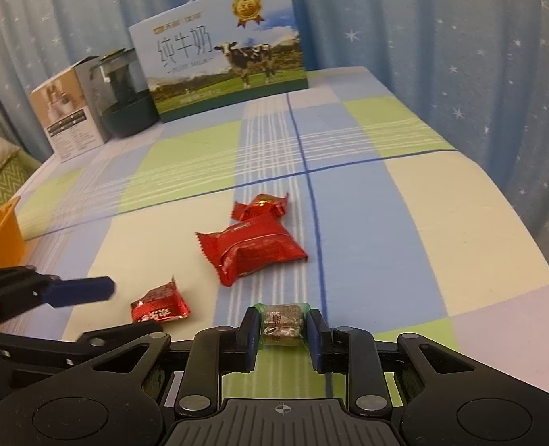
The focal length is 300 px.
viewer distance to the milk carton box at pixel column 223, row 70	0.457 metres
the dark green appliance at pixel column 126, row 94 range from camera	0.475 metres
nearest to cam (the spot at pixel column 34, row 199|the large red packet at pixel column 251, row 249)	the large red packet at pixel column 251, row 249
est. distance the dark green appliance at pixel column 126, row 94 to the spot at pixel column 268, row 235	0.456 metres
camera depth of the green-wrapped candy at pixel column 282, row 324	0.123 metres
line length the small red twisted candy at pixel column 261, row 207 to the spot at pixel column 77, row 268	0.202 metres
